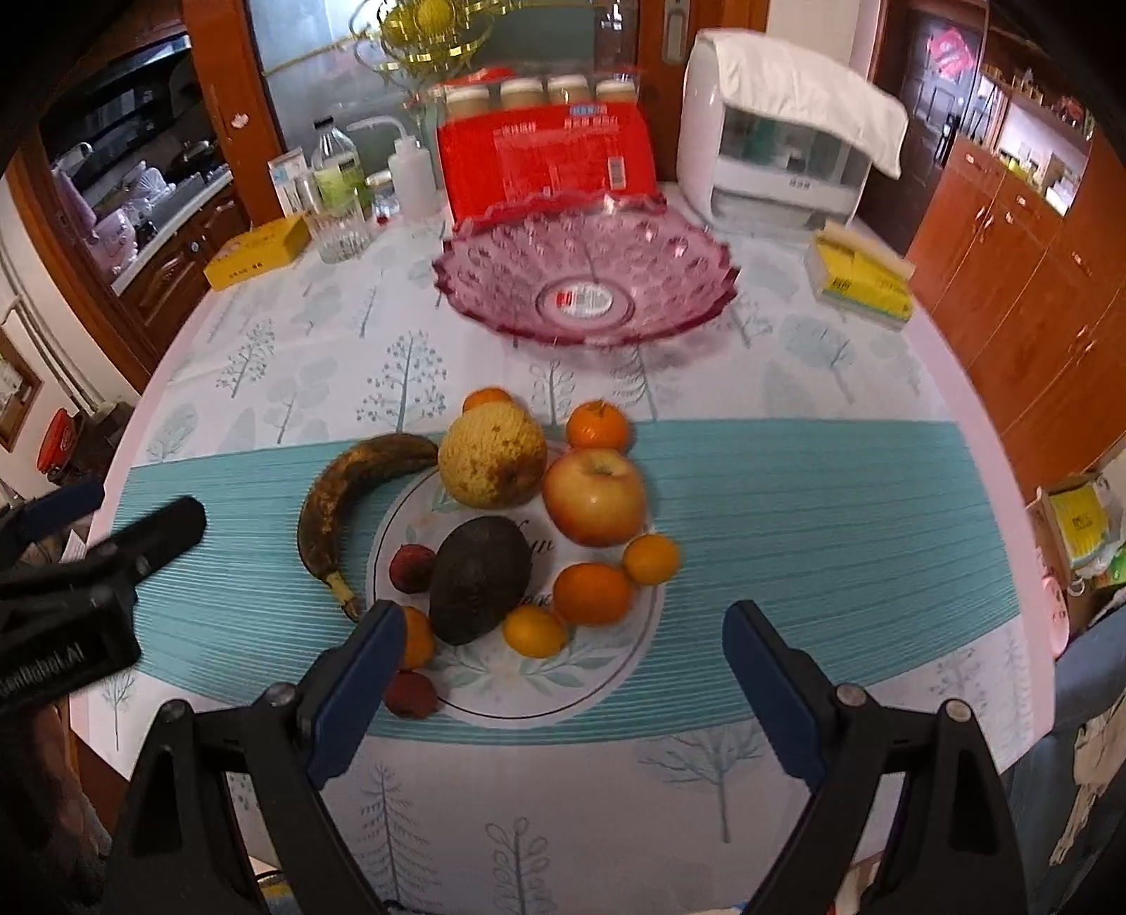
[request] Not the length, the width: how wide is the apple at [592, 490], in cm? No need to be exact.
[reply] About 6 cm across.
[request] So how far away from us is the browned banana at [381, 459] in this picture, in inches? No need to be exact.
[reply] I'd estimate 12 in.
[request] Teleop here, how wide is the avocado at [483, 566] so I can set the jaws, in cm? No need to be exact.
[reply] 6 cm
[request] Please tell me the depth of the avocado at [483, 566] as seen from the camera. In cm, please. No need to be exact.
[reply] The depth is 23 cm.
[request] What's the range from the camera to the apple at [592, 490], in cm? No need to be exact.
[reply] 25 cm.
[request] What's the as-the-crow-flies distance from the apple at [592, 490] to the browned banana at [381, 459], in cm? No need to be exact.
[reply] About 16 cm, straight-line.
